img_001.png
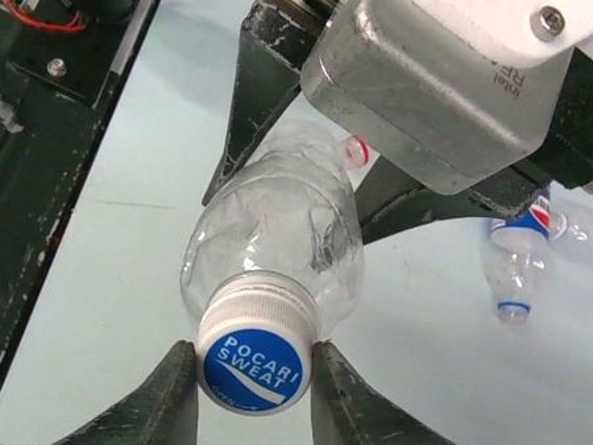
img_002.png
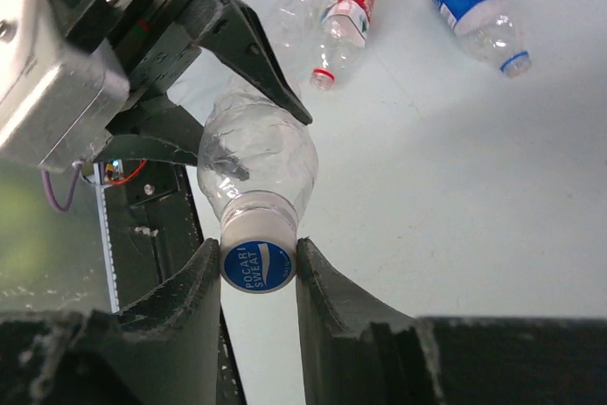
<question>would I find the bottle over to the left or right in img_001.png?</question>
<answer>right</answer>
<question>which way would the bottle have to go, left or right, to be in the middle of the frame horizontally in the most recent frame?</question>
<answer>left</answer>
